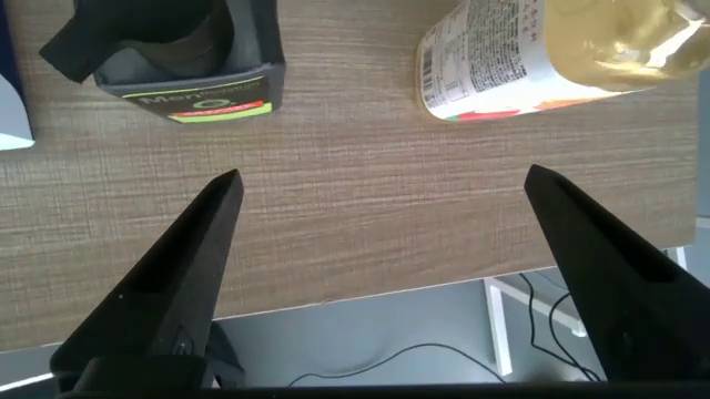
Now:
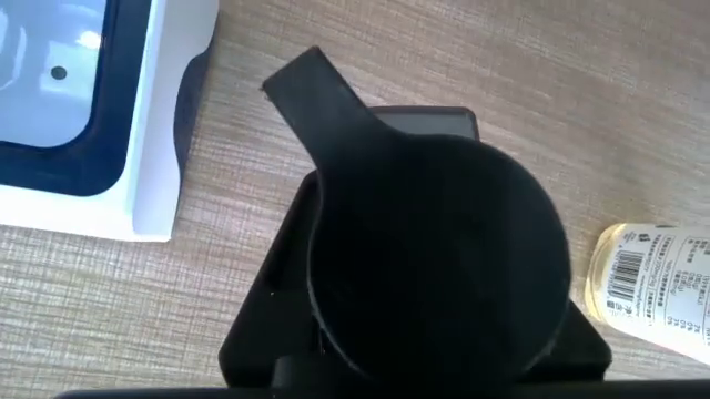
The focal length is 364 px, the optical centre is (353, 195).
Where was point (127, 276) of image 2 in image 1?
[19, 182]
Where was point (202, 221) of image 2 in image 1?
[61, 125]
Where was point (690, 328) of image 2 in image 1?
[454, 85]
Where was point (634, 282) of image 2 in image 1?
[430, 70]
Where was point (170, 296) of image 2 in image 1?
[60, 188]
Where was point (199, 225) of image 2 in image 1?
[59, 129]
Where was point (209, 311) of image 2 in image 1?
[96, 192]
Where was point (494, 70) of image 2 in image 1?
out of view
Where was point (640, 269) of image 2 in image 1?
[432, 58]
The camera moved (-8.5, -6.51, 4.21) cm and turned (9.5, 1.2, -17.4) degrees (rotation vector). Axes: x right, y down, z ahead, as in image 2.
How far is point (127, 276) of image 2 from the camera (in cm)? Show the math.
Match in image 1: (19, 182)
Lens distortion: small
Corrected for the turn = (19, 182) rotated by (-9.5, -1.2, 17.4) degrees = (20, 141)
Shift in y = 141 - 276 = -135 px
Pixels from centre = 141 - 195 = -54 px
Depth = (focal length * move down - pixels from centre * move ahead) / shift = (364 * (-6.51) - (-54) * 4.21) / (-135) = (-2369.64 - (-227.34)) / (-135) = -2142.3 / (-135) = 15.9 cm
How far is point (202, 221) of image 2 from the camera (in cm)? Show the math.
Match in image 1: (61, 125)
Lens distortion: small
Corrected for the turn = (61, 125) rotated by (-9.5, -1.2, 17.4) degrees = (84, 102)
Shift in y = 102 - 221 = -119 px
Pixels from centre = 102 - 195 = -93 px
Depth = (focal length * move down - pixels from centre * move ahead) / shift = (364 * (-6.51) - (-93) * 4.21) / (-119) = (-2369.64 - (-391.53)) / (-119) = -1978.11 / (-119) = 16.6 cm
